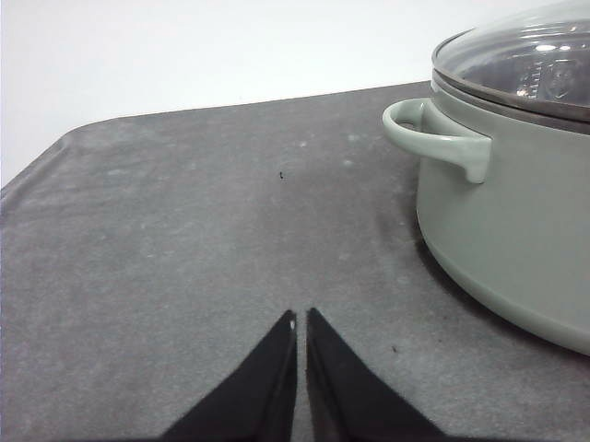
the point at (160, 205) distance from lens (cm) = 44.3
the point at (334, 94) distance from the point at (160, 205) (cm) = 39.6
nearest pick (the point at (112, 101), the point at (324, 299)) = point at (324, 299)
more remote of the point at (348, 295) and the point at (334, 94) = point at (334, 94)
the point at (346, 219) camera distance (cm) = 38.4
3D distance between the point at (348, 295) and the point at (324, 299) (cm) = 1.8
the point at (358, 43) depth (cm) = 67.4
